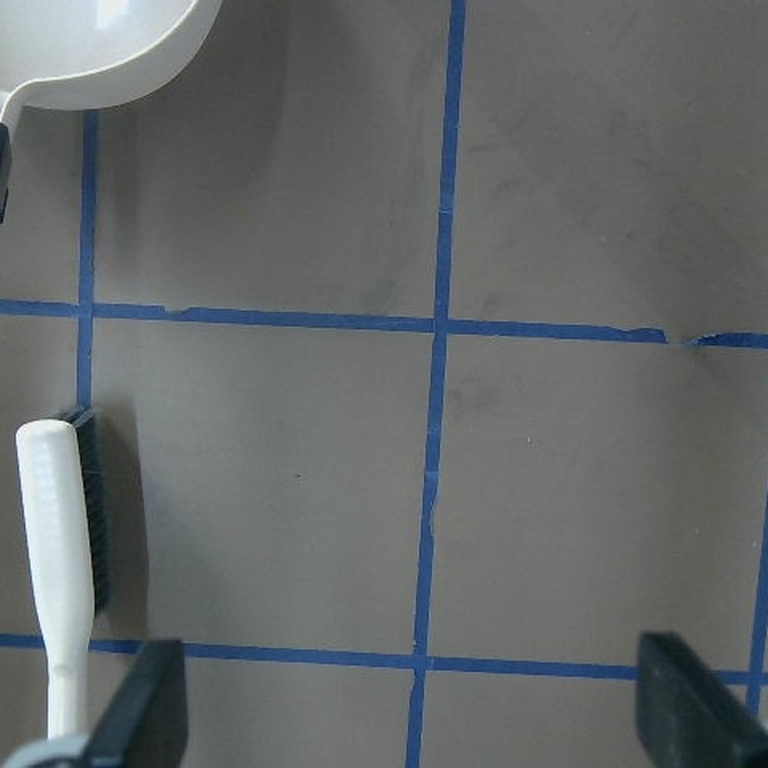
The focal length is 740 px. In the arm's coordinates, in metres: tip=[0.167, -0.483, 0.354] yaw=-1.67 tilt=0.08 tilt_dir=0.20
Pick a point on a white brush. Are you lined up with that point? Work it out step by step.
White brush: pixel (48, 447)
Spot straight below the gripper: (383, 458)
Error right in the picture ≈ -0.209 m
Error up in the picture ≈ 0.016 m
Picture right, in the arm's axes = (cos(yaw), sin(yaw)) = (cos(-1.67), sin(-1.67)) = (-0.099, -0.995)
Picture up, in the arm's axes = (-sin(yaw), cos(yaw)) = (0.995, -0.099)
Move = error right × picture right + error up × picture up = -0.209 × (-0.099, -0.995) + 0.016 × (0.995, -0.099) = (0.037, 0.206) m
Target = tip + move = (0.167, -0.483) + (0.037, 0.206) = (0.204, -0.277) m
Length of the move = √(0.037² + 0.206²) = 0.209 m
Lined up (within 0.02 m)? 0.209 ≥ 0.02, so no
